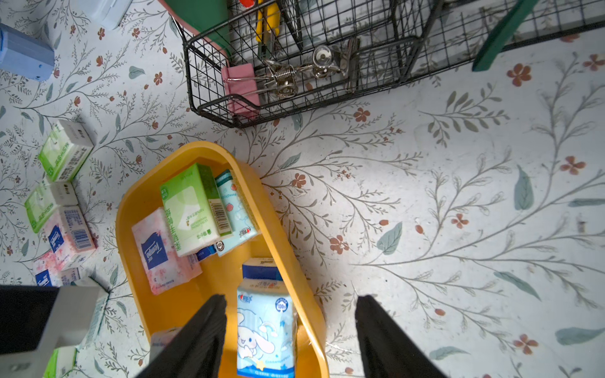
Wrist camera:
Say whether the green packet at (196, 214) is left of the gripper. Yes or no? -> Yes
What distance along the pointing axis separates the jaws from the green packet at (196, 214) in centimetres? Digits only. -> 10.9
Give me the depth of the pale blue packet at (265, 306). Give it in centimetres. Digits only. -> 18.3
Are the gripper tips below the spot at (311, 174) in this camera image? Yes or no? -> Yes
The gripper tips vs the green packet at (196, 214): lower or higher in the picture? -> Lower
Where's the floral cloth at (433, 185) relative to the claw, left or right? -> right
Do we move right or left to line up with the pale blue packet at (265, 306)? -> left
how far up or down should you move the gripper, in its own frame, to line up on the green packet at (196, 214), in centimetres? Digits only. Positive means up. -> -2.8
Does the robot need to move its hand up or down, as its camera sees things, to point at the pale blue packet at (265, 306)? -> down
